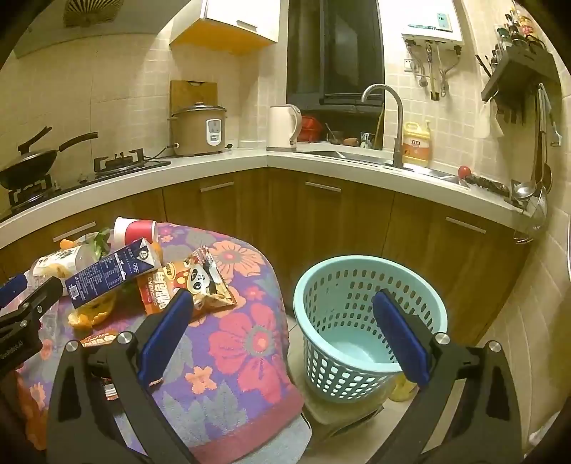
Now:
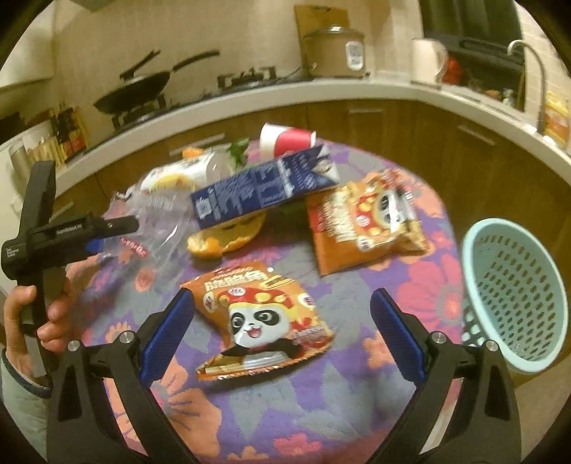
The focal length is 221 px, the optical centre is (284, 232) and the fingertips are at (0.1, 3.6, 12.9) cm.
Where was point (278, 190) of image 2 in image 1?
[117, 276]
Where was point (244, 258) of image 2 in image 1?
[107, 328]
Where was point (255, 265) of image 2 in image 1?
[111, 332]
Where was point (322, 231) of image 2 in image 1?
[150, 302]
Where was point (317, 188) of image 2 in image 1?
[141, 272]
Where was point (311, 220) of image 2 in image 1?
[142, 295]
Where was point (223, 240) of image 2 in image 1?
[90, 316]
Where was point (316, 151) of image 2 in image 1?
[139, 243]
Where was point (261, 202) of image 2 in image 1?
[108, 285]
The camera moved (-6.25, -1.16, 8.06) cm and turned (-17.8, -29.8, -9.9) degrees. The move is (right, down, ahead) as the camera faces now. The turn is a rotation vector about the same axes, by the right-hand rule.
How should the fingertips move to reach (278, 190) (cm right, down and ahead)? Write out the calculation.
In image 1: (117, 276)
Lens distortion: too large to triangulate
Depth by eye ≈ 18.3 cm
Right of the camera = (x - centre x) · depth / focal length = (278 - 284) · 18.3 / 221 = -0.5 cm
Down from the camera = (y - centre y) · depth / focal length = (190 - 232) · 18.3 / 221 = -3.5 cm
Offset = (right, down, depth) - fingertips = (-0.5, -3.5, 18.3) - (0.1, 3.6, 12.9) = (-0.6, -7.1, 5.4) cm
If I closed now, would that point be between the fingertips? no
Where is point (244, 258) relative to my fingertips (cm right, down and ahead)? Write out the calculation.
In image 1: (107, 328)
Lens distortion: too large to triangulate
Depth by eye ≈ 20.7 cm
Right of the camera = (x - centre x) · depth / focal length = (244 - 284) · 20.7 / 221 = -3.7 cm
Down from the camera = (y - centre y) · depth / focal length = (258 - 232) · 20.7 / 221 = 2.4 cm
Offset = (right, down, depth) - fingertips = (-3.7, 2.4, 20.7) - (0.1, 3.6, 12.9) = (-3.8, -1.2, 7.8) cm
If I closed now, would that point be between the fingertips? no
